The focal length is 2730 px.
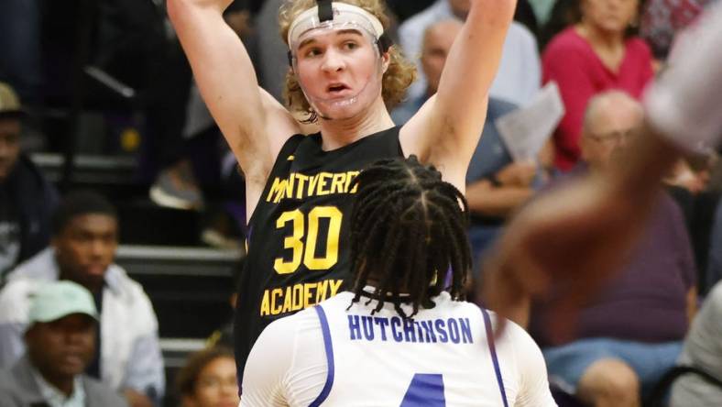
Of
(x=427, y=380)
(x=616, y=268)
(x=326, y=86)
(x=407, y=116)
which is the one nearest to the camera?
(x=616, y=268)

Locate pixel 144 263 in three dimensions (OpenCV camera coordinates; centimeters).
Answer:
(-123, 34, 1552)

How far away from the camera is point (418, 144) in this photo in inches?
286

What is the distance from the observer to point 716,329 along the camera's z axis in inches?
408

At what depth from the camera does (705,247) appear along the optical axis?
13.5 metres

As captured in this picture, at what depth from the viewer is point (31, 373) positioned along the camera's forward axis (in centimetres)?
1116

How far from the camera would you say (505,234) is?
2.75 meters

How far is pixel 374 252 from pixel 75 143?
30.9ft

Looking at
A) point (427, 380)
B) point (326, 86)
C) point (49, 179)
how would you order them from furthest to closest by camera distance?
1. point (49, 179)
2. point (326, 86)
3. point (427, 380)

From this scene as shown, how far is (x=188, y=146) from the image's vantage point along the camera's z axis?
15.4m

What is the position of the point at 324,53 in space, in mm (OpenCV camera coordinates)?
(-97, -400, 7285)

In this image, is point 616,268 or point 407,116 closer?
point 616,268

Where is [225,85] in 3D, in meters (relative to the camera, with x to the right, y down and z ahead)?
(-0.38, -0.33, 7.61)

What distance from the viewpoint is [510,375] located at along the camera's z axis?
621cm

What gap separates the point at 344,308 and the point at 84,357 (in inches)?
210

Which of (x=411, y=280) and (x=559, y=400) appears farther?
(x=559, y=400)

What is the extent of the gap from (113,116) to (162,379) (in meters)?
4.96

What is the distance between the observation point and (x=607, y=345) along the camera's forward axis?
37.1 feet

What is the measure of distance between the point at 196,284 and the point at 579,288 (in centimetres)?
1297

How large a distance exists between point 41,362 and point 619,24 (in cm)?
479

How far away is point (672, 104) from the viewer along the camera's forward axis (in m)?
2.55

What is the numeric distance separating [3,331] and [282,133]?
4491 millimetres
